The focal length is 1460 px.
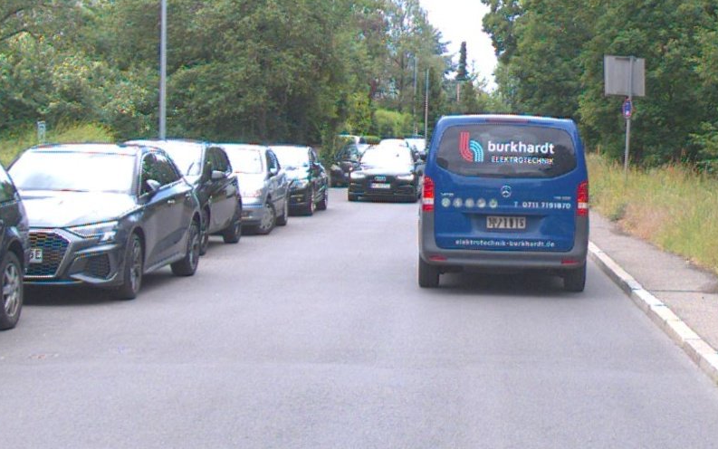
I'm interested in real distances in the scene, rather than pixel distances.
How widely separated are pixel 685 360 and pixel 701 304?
3433 mm

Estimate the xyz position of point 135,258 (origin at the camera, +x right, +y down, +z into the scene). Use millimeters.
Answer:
(-2132, 303, 14406)

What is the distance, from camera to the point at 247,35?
49307 millimetres

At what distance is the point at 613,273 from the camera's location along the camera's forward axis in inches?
708

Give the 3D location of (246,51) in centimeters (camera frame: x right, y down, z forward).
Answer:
(-404, -600, 5343)

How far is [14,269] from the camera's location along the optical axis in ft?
40.2

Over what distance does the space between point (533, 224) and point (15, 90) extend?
37.0 meters

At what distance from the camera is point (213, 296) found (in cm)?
1532

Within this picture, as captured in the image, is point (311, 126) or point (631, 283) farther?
point (311, 126)

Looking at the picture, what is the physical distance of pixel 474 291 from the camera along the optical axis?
1604cm

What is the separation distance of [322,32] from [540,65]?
2490 cm

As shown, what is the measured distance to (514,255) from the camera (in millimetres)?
14991

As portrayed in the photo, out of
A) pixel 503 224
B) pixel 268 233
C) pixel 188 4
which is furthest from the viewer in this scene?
pixel 188 4

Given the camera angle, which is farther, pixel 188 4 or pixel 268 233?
pixel 188 4

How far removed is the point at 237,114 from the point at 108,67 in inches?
211

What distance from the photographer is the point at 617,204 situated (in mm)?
31652

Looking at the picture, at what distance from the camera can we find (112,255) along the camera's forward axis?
13989mm

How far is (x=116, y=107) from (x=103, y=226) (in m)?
35.5

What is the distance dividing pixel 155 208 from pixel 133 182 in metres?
0.42

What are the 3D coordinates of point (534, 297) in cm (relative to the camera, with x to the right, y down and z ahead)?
(188, 75, 1562)

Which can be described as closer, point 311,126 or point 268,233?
point 268,233

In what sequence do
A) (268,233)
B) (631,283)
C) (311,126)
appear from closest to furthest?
(631,283), (268,233), (311,126)

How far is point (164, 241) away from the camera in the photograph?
15697mm
